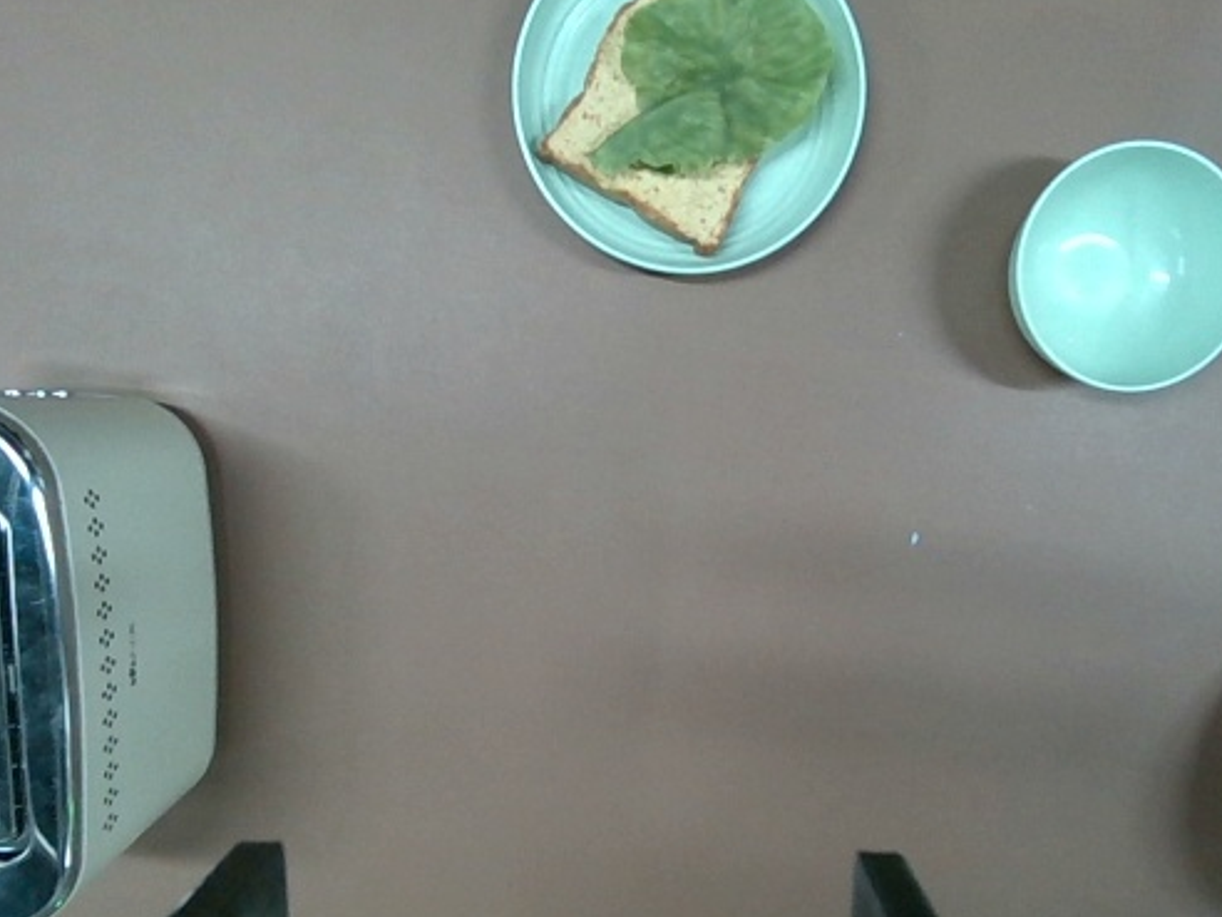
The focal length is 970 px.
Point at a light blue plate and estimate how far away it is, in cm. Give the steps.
Pixel: (798, 180)
Edge pixels: (512, 103), (865, 103)
Apparent span = 865 - 512 = 353 px
True span ≈ 20.2 cm
Distance from the camera = focal length · true span / apparent span = 970 · 20.2 / 353 = 55.5 cm
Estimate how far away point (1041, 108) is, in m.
0.566
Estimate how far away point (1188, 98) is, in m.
0.567
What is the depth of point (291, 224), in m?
0.568
